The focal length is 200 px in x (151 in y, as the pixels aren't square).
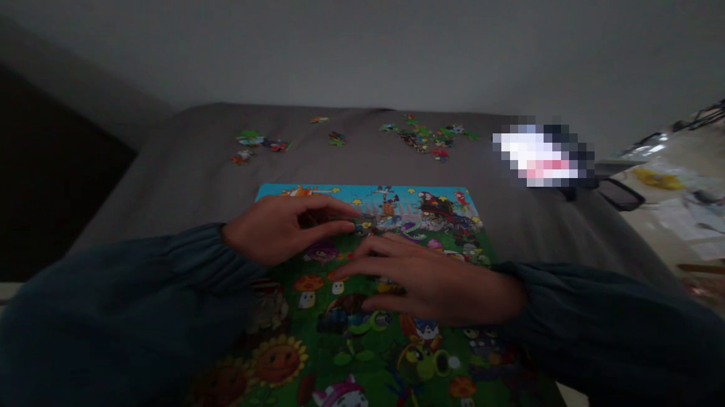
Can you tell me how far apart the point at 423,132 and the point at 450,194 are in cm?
18.0

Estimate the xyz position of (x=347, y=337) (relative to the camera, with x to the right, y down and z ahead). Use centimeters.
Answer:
(-1.3, 16.1, 18.0)

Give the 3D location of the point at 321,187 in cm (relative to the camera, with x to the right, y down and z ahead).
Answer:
(-5.8, -2.9, 28.5)

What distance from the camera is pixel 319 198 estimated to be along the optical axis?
179 millimetres

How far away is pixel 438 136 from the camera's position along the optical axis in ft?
1.212

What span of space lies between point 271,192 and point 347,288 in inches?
7.31

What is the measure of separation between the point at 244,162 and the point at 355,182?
165 mm

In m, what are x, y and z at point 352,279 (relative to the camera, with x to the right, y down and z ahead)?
(-0.011, 0.108, 0.214)

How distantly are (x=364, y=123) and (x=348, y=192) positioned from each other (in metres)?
0.201

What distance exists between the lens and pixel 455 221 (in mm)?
263

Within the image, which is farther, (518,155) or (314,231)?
(518,155)

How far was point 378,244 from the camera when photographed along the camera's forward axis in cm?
18.2

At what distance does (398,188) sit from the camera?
29.1 centimetres

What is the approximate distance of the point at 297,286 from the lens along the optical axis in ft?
0.672

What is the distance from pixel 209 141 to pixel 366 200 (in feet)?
0.892

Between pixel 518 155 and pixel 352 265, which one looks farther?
pixel 518 155

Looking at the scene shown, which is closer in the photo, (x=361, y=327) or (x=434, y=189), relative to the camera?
(x=361, y=327)

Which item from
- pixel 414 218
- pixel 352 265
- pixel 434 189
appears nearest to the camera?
pixel 352 265

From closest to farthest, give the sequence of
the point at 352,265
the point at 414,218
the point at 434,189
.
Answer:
the point at 352,265, the point at 414,218, the point at 434,189

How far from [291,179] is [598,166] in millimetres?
1244

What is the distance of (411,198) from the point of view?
0.282 m

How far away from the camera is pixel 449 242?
0.243 m

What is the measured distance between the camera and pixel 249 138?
0.324 m
